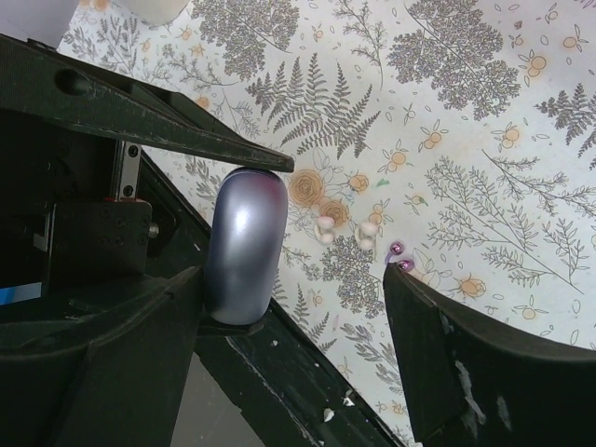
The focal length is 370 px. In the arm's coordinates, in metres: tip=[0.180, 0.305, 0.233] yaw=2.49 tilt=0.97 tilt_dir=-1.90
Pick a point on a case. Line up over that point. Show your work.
Case: at (244, 242)
Going straight down, the gripper lands at: (394, 252)
Offset right in the picture ≈ -0.013 m
Offset up in the picture ≈ 0.013 m
Picture right, in the arm's axes = (cos(yaw), sin(yaw)) = (cos(2.49), sin(2.49)) = (-0.795, 0.606)
Picture up, in the arm's axes = (-sin(yaw), cos(yaw)) = (-0.606, -0.795)
Move = offset right · picture right + offset up · picture up = -0.013 · (-0.795, 0.606) + 0.013 · (-0.606, -0.795) = (0.002, -0.018) m
Target = tip + move = (0.180, 0.305) + (0.002, -0.018) = (0.182, 0.287) m
Length of the move = √(0.002² + (-0.018)²) = 0.018 m
Lined up before the move (within 0.02 m)? 0.018 < 0.02, so yes
